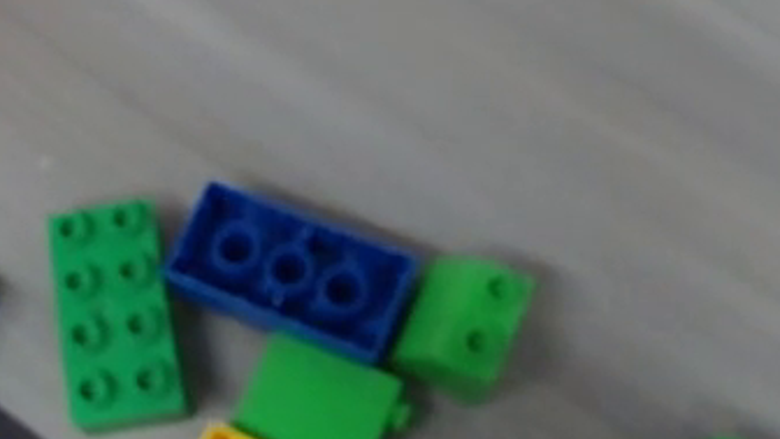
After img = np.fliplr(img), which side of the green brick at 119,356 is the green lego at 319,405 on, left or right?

Left

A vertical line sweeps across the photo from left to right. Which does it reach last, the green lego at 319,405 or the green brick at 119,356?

The green lego

